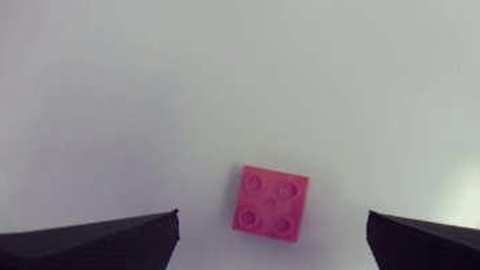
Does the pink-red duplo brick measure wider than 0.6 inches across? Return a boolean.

true

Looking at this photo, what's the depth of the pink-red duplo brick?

roughly 5.5 inches

